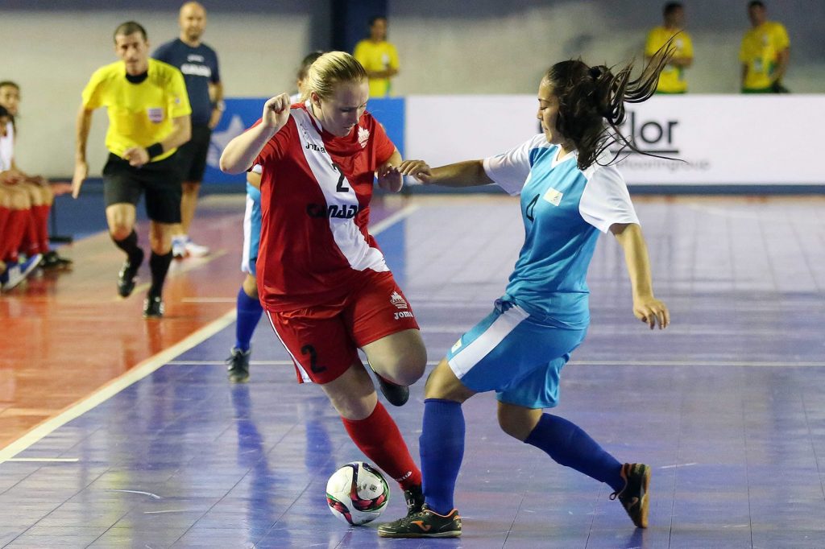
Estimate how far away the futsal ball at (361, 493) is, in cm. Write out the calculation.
Opposite edges: (325, 493), (390, 493)
Actual size ≈ 25.0 cm
Size in pixels = 390 - 325 = 65 px
Focal length ≈ 2330 px
Distance = focal length * actual size / size in pixels = 2330 * 25.0 / 65 = 896.2 cm
